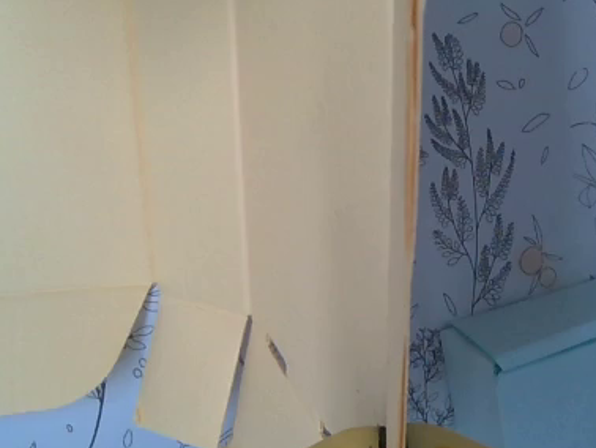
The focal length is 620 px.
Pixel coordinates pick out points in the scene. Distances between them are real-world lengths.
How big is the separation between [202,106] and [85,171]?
41 mm

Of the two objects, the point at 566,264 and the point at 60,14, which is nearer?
the point at 60,14

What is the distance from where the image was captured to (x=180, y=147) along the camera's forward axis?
194mm

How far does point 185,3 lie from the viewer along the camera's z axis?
18.3cm

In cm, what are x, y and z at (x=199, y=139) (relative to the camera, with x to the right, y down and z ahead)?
(-2.9, -2.6, 19.2)

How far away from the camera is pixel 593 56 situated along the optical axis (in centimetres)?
22.9

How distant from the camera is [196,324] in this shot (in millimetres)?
208

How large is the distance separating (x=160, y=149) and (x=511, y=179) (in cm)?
13.1

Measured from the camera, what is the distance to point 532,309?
0.230 meters

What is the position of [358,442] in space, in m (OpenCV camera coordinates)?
(0.008, 0.030, 0.084)

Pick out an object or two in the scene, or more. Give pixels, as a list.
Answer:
- paper box (268, 84)

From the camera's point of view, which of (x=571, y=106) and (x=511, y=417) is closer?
(x=511, y=417)

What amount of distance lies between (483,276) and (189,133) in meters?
0.126

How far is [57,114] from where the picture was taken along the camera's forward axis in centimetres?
19.1

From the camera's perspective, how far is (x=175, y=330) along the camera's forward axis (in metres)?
0.210

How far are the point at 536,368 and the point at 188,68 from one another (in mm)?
150

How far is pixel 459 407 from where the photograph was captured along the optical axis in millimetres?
240

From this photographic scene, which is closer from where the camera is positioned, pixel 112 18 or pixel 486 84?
pixel 112 18
